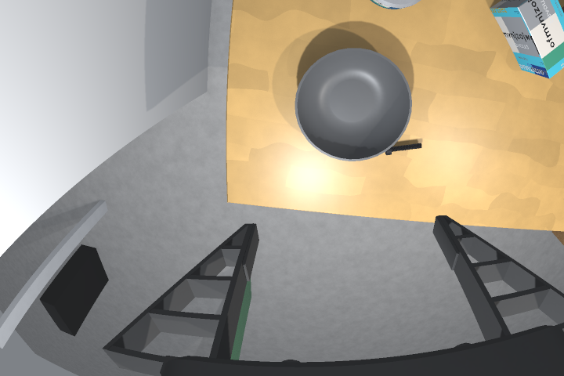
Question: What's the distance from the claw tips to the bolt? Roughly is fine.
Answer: 33 cm

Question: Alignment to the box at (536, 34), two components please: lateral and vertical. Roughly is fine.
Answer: right 26 cm and up 11 cm

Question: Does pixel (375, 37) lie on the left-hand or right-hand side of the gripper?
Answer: right

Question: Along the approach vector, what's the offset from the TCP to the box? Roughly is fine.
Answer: 23 cm

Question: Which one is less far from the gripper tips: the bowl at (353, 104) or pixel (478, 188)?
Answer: the bowl

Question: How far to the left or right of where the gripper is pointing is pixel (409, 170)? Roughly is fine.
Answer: right 13 cm

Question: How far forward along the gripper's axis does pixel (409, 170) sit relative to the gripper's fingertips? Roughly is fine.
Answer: 31 cm

